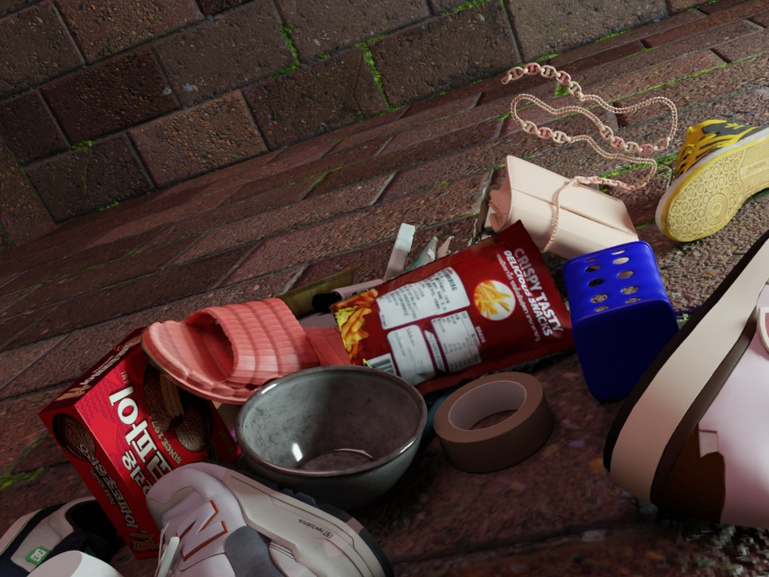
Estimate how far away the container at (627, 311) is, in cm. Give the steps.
Opposite edges: (584, 254), (625, 397)
Real size ≈ 12.5 cm
Size in pixels = √((625 - 584)² + (397 - 254)²) = 149 px
Focal length ≈ 740 px
Depth = focal length × real size / size in pixels = 740 × 12.5 / 149 = 62.1 cm
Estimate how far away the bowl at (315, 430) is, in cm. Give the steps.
Opposite edges: (236, 427), (425, 427)
Real size ≈ 14.9 cm
Size in pixels = 425 - 236 = 189 px
Depth = focal length × real size / size in pixels = 740 × 14.9 / 189 = 58.3 cm
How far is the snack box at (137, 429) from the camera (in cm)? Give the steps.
Opposite edges: (39, 412), (159, 552)
Real size ≈ 16.1 cm
Size in pixels = √((159 - 39)² + (552 - 412)²) = 184 px
Depth = focal length × real size / size in pixels = 740 × 16.1 / 184 = 64.8 cm
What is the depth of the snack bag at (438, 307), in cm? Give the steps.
Opposite edges: (351, 363), (550, 274)
Real size ≈ 20.1 cm
Size in pixels = √((550 - 351)² + (363 - 274)²) = 218 px
Depth = focal length × real size / size in pixels = 740 × 20.1 / 218 = 68.2 cm
